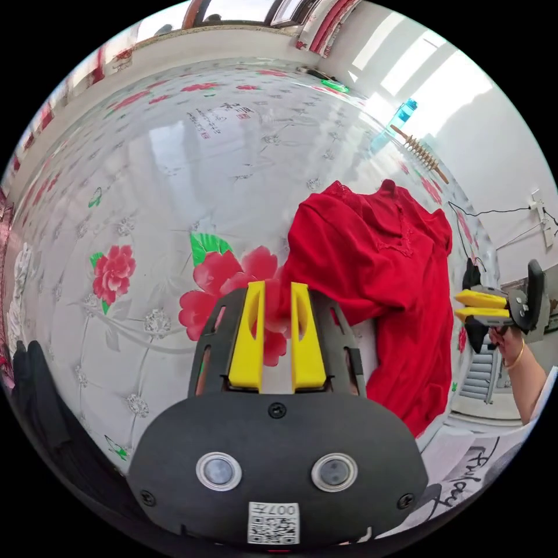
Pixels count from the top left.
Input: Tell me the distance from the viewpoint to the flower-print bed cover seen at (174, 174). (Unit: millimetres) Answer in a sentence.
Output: The estimated depth of the flower-print bed cover seen at (174, 174) from the camera is 220mm.
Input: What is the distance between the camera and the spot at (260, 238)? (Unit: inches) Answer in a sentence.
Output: The spot at (260, 238) is at a depth of 9in.
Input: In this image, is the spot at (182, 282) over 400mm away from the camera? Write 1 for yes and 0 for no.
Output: 0
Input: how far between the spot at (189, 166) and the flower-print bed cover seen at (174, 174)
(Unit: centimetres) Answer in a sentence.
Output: Taking depth into account, the spot at (189, 166) and the flower-print bed cover seen at (174, 174) are 3cm apart.
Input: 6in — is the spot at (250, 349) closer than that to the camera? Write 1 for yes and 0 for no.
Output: 1
